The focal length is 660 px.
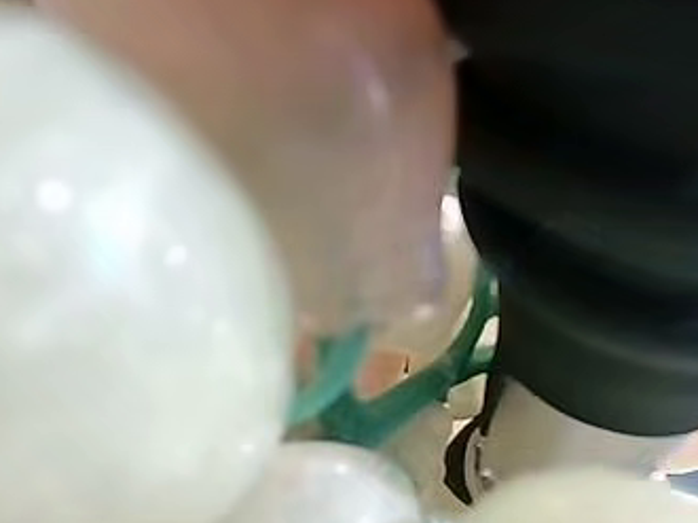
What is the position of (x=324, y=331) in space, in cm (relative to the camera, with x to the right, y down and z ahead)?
(-0.3, 0.8, 7.7)

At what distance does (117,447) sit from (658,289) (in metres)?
0.06

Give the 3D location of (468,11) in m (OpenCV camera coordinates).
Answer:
(0.010, -0.020, 0.061)

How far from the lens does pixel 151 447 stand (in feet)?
0.21

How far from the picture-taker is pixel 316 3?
6.6cm

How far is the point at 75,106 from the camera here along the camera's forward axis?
0.171 feet

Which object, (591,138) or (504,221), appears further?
(504,221)

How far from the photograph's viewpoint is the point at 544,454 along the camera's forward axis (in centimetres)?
9.1

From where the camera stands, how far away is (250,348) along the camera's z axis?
0.06 m

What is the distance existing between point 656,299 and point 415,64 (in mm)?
33

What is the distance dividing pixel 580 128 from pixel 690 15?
0.050 ft

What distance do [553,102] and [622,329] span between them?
0.075 feet

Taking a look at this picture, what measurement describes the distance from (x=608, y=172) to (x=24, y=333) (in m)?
0.05

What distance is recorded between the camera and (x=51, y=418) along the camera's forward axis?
59 mm

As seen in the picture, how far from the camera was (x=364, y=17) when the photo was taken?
2.64 inches

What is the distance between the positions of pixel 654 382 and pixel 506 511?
0.076 feet

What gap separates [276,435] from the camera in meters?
0.07

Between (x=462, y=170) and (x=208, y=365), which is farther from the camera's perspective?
(x=462, y=170)

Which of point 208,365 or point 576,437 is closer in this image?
point 208,365

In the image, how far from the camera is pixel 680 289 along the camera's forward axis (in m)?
0.07

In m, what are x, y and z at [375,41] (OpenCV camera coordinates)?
(0.002, -0.020, 0.068)
